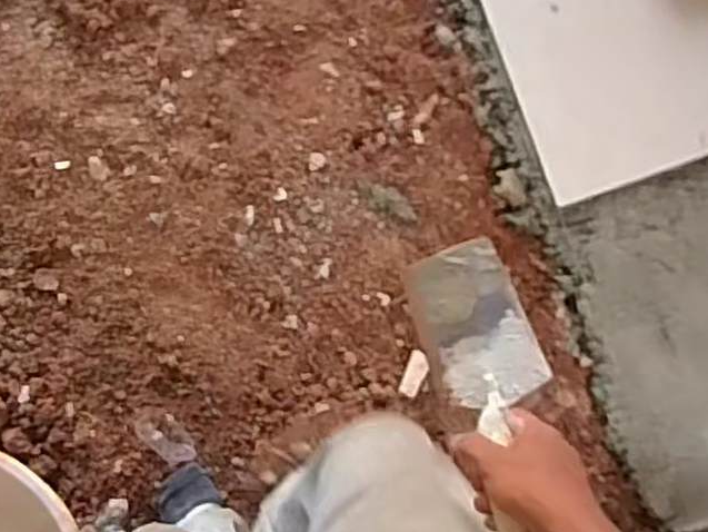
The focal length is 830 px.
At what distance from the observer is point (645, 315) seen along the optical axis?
1.426 meters

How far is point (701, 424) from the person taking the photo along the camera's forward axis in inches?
56.59

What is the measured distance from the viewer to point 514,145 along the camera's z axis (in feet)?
4.619

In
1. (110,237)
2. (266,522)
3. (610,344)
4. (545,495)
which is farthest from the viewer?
(610,344)

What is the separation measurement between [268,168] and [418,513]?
0.727 m

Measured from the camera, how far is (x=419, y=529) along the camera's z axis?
0.707 m

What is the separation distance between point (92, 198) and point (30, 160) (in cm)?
11.8

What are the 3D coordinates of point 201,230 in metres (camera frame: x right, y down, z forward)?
(-0.247, -0.056, 1.303)

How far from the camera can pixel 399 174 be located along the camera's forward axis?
137.5cm

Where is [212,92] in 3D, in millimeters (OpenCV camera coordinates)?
(-232, -276, 1326)

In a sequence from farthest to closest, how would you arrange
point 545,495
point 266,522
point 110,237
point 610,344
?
point 610,344, point 110,237, point 266,522, point 545,495

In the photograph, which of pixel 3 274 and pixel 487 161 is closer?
pixel 3 274

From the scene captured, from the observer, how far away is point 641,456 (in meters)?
1.422

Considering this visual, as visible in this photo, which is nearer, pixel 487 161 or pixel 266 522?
pixel 266 522

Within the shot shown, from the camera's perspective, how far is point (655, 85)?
1.422m

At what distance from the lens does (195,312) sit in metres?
1.294

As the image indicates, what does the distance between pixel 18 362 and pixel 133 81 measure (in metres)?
0.488

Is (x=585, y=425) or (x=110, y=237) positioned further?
(x=585, y=425)

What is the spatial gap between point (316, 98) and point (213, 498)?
65.2cm

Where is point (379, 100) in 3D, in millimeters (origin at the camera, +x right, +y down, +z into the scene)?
(24, -258, 1378)

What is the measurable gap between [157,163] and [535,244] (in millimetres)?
606

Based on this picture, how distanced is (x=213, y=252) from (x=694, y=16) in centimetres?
79.1

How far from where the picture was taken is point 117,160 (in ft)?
4.193
